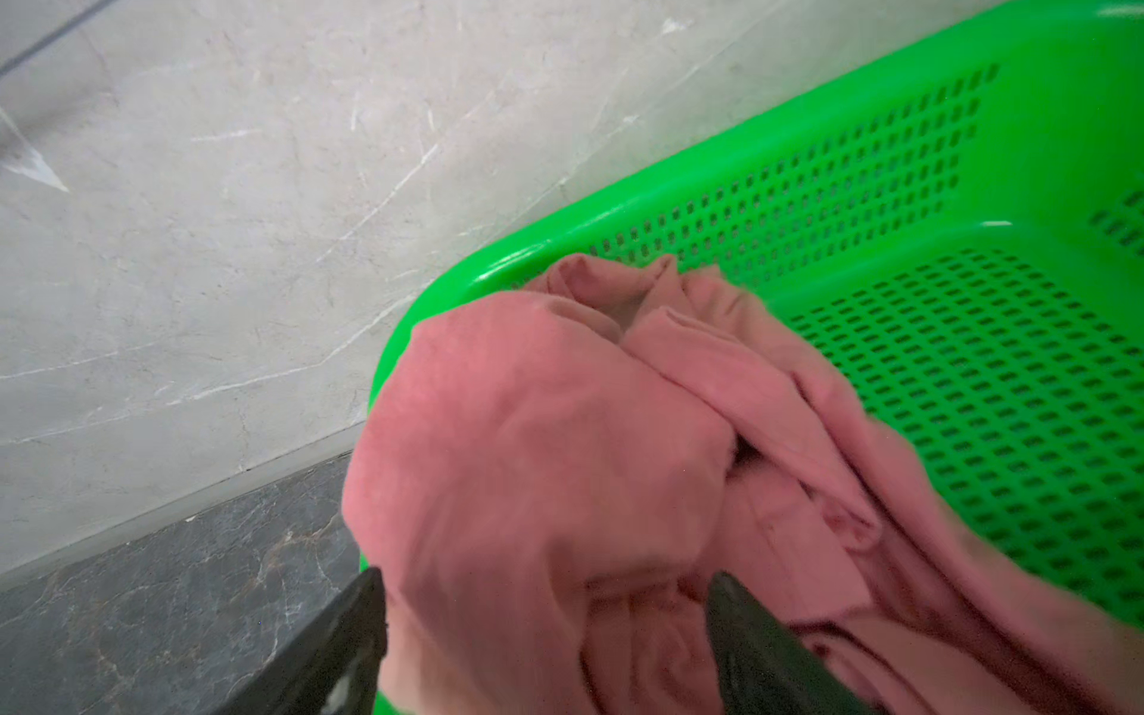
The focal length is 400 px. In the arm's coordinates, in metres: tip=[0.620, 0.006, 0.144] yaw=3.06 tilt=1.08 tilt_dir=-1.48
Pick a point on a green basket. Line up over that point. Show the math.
Green basket: pixel (923, 207)
Where the gripper would land: (624, 614)
Error right in the picture ~ 0.186 m
Error up in the picture ~ 0.170 m
Picture right, in the arm's axes = (cos(yaw), sin(yaw)) = (cos(3.06), sin(3.06)) = (-0.997, 0.082)
Picture up, in the arm's axes = (-sin(yaw), cos(yaw)) = (-0.082, -0.997)
Move = error right * picture right + error up * picture up = 0.186 * (-0.997, 0.082) + 0.170 * (-0.082, -0.997) = (-0.199, -0.154) m
Target = tip + move = (0.620, 0.006) + (-0.199, -0.154) = (0.421, -0.148) m
Distance to move = sqrt((-0.199)**2 + (-0.154)**2) = 0.252 m
Lined up to begin with (within 0.02 m)? 0.252 >= 0.02, so no
